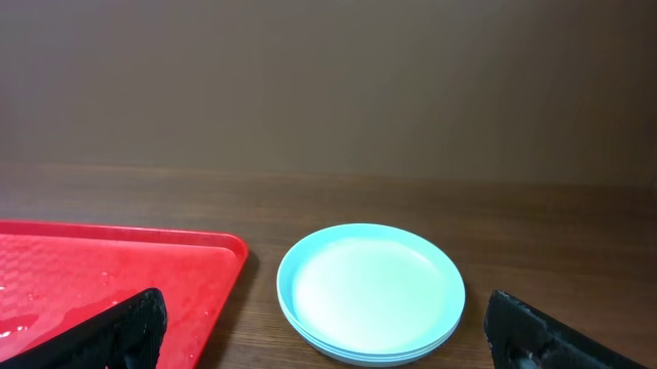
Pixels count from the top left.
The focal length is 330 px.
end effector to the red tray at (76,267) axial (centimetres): 23.2
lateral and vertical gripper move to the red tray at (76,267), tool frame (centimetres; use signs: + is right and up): -28.9, -17.5
